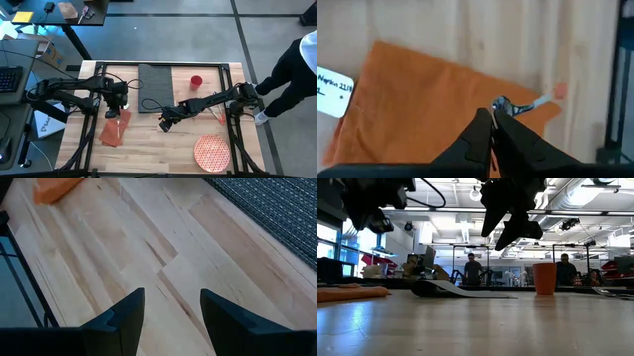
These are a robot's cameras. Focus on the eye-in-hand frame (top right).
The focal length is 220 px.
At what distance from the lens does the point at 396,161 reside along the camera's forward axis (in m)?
0.219

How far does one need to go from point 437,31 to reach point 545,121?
0.195 metres

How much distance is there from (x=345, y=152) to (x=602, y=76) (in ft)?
1.203

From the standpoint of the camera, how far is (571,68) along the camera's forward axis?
1.040ft

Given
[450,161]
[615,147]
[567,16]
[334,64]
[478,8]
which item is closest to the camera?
[450,161]

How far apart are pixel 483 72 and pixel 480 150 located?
0.195 meters

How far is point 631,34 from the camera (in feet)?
1.199

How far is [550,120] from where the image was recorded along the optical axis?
0.314 m

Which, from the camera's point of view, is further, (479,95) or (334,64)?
(479,95)

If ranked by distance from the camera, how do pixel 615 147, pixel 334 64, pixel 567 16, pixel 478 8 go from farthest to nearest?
pixel 615 147 > pixel 567 16 > pixel 478 8 > pixel 334 64

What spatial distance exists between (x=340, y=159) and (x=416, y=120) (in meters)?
0.075

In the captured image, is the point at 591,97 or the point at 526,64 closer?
the point at 526,64

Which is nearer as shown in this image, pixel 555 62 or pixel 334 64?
pixel 334 64

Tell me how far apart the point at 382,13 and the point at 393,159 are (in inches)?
5.62

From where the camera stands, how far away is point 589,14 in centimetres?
31.6

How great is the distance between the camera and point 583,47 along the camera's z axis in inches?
12.65

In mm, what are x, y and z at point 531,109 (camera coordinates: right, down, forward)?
(76, 28, 294)

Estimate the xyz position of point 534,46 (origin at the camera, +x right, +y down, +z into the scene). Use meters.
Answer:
(0.077, -0.056, 0.282)

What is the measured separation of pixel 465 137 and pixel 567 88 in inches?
11.05

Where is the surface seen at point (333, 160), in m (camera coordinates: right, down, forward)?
(-0.128, 0.065, 0.195)

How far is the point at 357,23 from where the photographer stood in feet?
0.635

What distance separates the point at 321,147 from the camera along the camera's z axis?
196 mm

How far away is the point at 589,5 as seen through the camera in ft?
1.026
